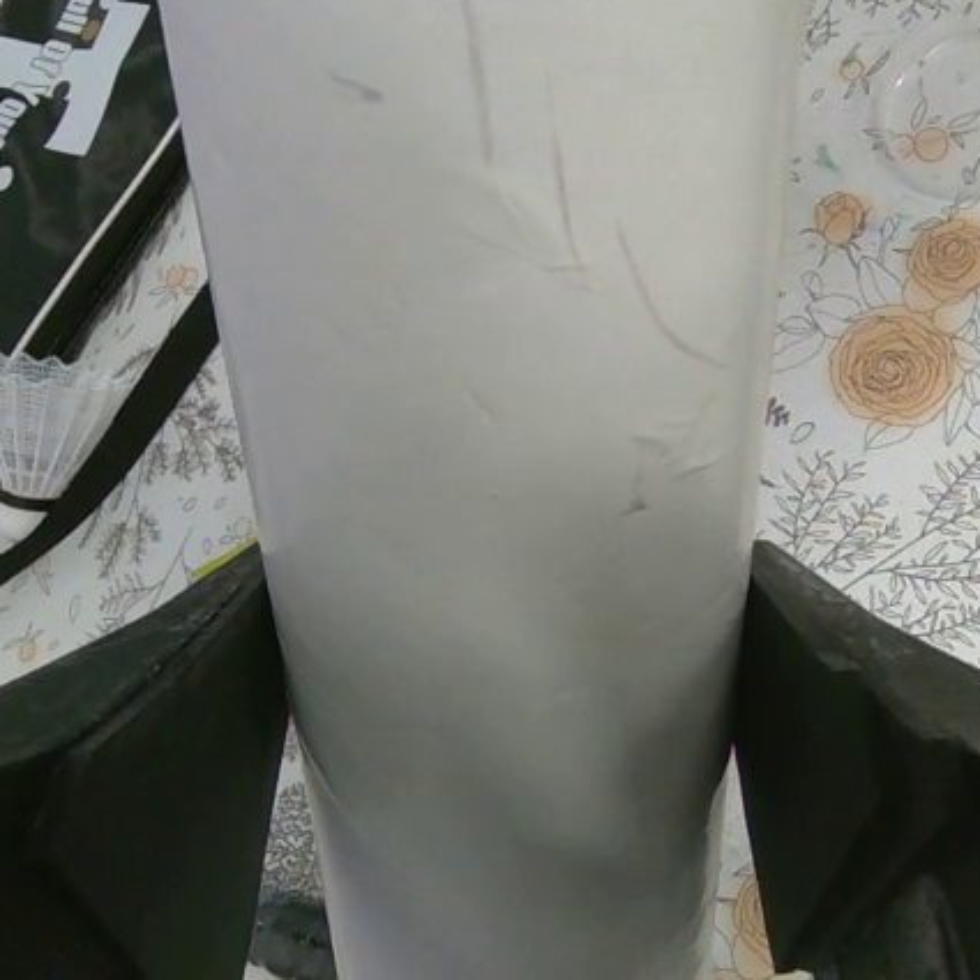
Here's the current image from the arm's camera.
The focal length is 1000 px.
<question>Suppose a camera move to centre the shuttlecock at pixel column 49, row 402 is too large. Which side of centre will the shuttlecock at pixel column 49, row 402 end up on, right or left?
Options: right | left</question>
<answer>right</answer>
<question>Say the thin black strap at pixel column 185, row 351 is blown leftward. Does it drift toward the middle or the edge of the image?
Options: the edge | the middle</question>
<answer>the edge</answer>
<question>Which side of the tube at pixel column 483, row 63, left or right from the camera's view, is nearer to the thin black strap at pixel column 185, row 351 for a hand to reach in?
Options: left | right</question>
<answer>left</answer>
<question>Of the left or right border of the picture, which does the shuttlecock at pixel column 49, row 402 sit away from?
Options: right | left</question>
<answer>right</answer>
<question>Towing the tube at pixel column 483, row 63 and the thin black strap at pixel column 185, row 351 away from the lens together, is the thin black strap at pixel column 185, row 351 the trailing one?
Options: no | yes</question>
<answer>no</answer>
